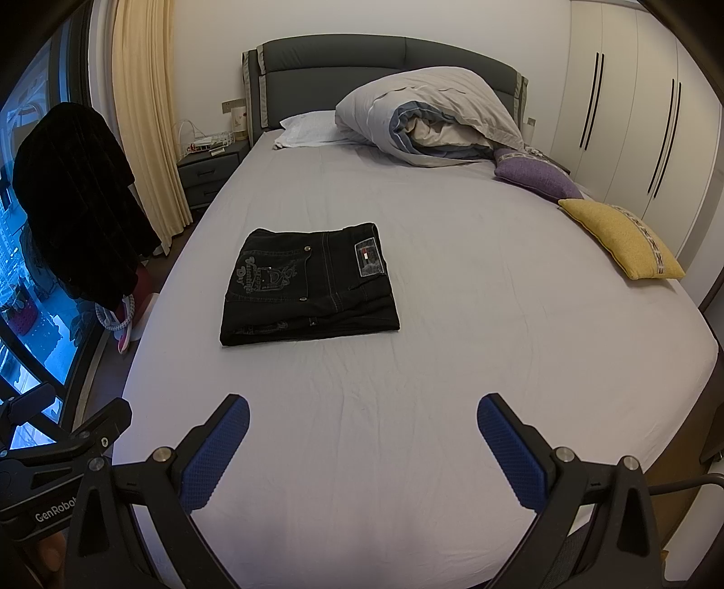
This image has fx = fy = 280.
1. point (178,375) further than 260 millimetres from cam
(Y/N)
Y
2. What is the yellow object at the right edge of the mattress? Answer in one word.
Pillow
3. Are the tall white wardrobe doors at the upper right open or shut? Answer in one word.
Shut
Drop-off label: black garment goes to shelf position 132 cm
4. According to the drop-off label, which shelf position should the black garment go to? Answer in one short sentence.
The black garment should go to shelf position 132 cm.
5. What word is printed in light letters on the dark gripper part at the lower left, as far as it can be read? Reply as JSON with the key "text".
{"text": "GenRobot"}
